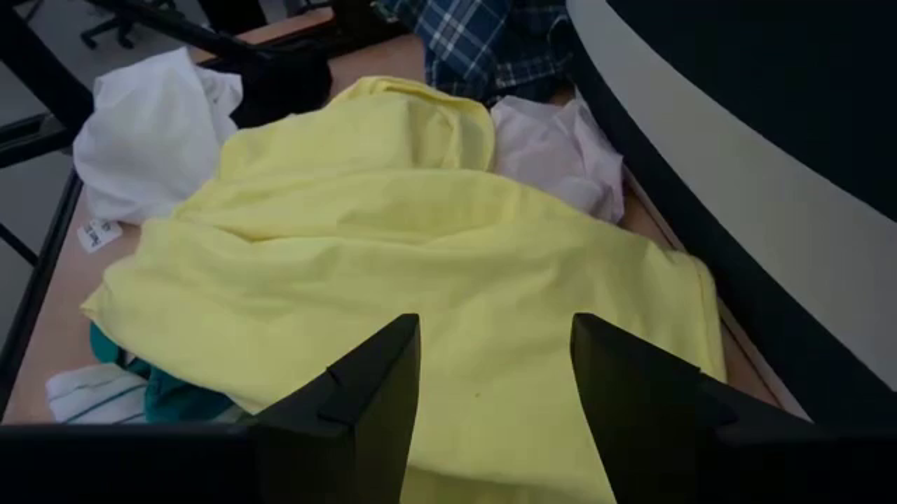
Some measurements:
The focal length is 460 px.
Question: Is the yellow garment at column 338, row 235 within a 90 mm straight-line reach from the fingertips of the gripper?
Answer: Nope

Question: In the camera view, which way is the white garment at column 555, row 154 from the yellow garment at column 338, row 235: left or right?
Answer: right

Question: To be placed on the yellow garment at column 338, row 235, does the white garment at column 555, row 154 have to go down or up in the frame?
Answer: down

